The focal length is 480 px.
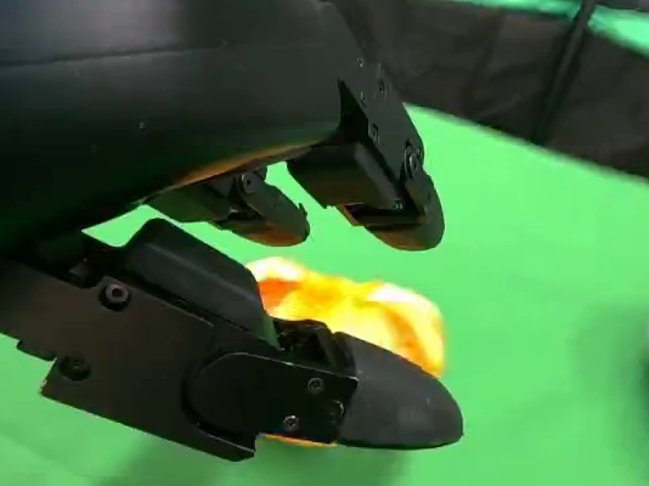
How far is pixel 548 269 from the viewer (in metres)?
0.32

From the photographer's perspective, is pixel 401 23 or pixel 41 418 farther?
pixel 401 23

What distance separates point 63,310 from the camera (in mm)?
78

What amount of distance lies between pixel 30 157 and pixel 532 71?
975 mm

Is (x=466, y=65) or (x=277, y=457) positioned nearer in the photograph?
(x=277, y=457)

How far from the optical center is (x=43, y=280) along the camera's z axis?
77 millimetres

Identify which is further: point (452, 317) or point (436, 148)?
point (436, 148)

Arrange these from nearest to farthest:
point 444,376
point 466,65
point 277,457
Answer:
1. point 277,457
2. point 444,376
3. point 466,65

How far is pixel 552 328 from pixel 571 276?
66mm

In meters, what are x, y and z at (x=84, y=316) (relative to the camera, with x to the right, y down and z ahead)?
(-0.039, 0.012, 0.080)

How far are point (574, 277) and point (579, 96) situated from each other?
2.269ft

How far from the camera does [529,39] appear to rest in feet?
2.82

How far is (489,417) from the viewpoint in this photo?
20.7 cm

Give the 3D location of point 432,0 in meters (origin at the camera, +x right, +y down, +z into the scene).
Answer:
(0.203, -0.459, 0.908)

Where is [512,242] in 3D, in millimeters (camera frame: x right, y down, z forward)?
(137, 0, 342)

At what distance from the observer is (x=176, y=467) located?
17.5 cm

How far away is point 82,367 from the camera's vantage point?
8.2 cm

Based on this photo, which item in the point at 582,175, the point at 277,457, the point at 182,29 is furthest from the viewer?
the point at 582,175

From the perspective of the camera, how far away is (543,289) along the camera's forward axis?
0.969ft

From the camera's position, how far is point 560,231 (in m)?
0.36

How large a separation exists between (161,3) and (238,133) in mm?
19

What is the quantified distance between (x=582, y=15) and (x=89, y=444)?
0.94 meters

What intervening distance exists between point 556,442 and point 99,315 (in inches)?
7.72
